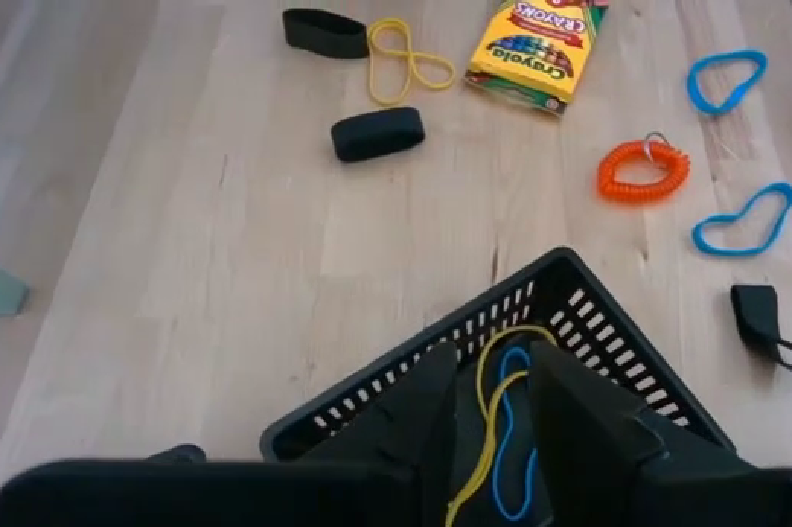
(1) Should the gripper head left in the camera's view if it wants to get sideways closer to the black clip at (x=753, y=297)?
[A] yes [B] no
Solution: [B]
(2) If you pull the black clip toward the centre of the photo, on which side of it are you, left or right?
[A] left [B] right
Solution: [A]
